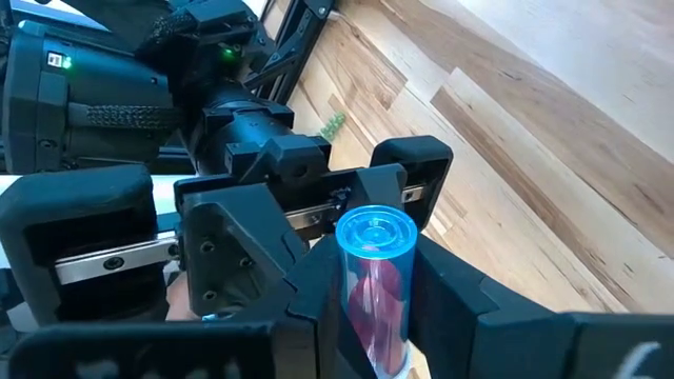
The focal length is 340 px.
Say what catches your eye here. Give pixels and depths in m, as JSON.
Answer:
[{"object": "bluish medicine bottle", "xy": [374, 273], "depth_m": 0.086}]

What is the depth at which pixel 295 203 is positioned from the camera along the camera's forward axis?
0.13 metres

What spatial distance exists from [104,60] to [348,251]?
0.15 metres

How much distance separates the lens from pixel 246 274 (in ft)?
0.39

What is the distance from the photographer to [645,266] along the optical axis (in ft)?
0.78

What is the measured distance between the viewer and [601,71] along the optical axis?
0.25 m

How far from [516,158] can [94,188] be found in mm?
302

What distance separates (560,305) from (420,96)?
23.7 centimetres

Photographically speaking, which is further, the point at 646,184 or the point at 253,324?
the point at 646,184

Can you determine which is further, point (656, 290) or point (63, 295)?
point (656, 290)

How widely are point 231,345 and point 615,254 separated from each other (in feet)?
0.99

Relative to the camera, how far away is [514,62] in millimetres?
295

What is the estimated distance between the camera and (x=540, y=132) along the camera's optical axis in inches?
11.14

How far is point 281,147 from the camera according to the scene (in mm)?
113

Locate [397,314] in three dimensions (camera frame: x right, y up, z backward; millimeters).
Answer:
(15, -34, -93)

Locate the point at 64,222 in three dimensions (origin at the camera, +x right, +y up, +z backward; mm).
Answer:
(-77, -9, -92)

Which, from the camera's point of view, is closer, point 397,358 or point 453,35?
point 397,358

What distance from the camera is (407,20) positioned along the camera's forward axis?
378 mm
